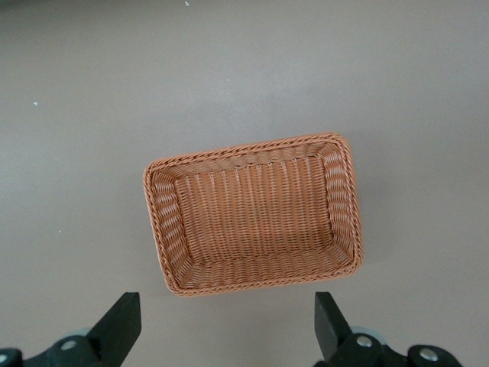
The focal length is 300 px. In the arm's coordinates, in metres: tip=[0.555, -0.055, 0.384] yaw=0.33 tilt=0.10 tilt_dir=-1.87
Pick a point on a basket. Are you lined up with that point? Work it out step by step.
Basket: pixel (157, 230)
Where the gripper would land: (253, 186)
Error right in the picture ≈ -0.161 m
Error up in the picture ≈ -0.064 m
Picture right, in the arm's axes = (cos(yaw), sin(yaw)) = (cos(0.33), sin(0.33)) = (0.946, 0.324)
Picture up, in the arm's axes = (-sin(yaw), cos(yaw)) = (-0.324, 0.946)
Move = error right × picture right + error up × picture up = -0.161 × (0.946, 0.324) + (-0.064) × (-0.324, 0.946) = (-0.132, -0.113) m
Target = tip + move = (0.555, -0.055) + (-0.132, -0.113) = (0.423, -0.168) m
Distance to move = √((-0.132)² + (-0.113)²) = 0.174 m
Lined up (within 0.02 m)? 0.174 ≥ 0.02, so no
